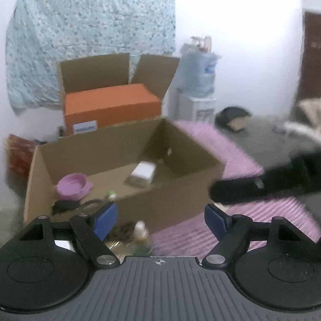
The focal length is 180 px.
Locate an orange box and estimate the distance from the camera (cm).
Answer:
(111, 107), 71.1 cm

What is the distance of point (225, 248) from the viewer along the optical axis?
6.7 centimetres

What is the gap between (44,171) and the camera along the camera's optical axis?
0.336 m

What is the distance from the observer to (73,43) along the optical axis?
1040 millimetres

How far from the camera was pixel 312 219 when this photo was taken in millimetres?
301

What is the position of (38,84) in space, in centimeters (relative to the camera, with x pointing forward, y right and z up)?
(108.7, -91.9, 57.4)

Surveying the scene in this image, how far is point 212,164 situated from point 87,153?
26.9 cm

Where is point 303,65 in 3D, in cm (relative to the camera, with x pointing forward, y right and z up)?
(201.7, 229.3, 154.2)

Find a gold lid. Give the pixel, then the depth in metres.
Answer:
[120, 236], 0.265 metres

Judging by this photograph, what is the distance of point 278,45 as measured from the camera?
173.0 cm

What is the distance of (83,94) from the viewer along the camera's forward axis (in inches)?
30.48

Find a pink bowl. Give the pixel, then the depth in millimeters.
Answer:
[72,184], 383 millimeters

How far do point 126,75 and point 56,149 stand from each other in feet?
2.788

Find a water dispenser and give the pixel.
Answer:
(197, 94)

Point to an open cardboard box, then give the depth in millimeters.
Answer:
(180, 199), 281 millimeters

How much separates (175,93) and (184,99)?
12.7 cm

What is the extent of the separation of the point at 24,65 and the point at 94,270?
1525 millimetres

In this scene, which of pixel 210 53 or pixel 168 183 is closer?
pixel 168 183

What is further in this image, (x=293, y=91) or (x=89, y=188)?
(x=293, y=91)

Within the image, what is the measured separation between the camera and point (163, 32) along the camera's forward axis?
1259 millimetres

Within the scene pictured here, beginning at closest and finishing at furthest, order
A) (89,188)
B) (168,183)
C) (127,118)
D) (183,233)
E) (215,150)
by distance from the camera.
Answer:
(168,183), (183,233), (89,188), (215,150), (127,118)

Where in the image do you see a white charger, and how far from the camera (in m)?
(141, 173), 0.395 m

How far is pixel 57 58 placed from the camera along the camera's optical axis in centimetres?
104.8
